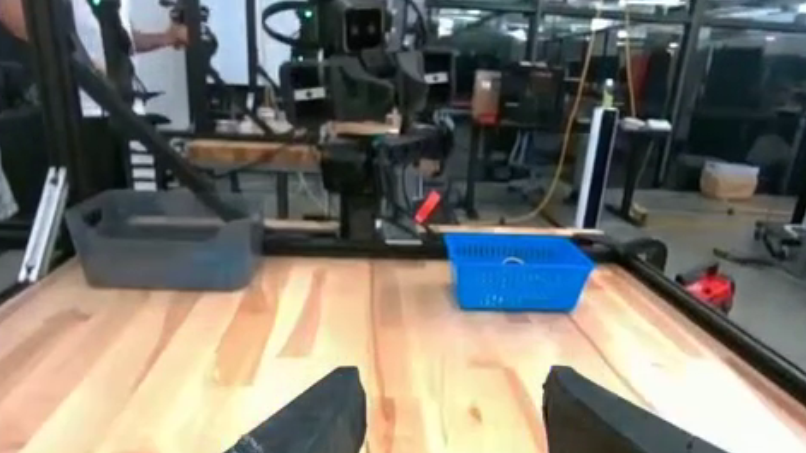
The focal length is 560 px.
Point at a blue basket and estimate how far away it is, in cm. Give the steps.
Pixel: (521, 272)
Endpoints: (452, 272), (589, 272)
Size in the image = 589 - 452 = 137 px
Real size: about 14.3 cm
Depth = focal length * real size / size in the image = 560 * 14.3 / 137 = 58.5 cm
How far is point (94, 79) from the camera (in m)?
0.641
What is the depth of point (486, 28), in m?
4.058
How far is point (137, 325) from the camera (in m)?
0.528
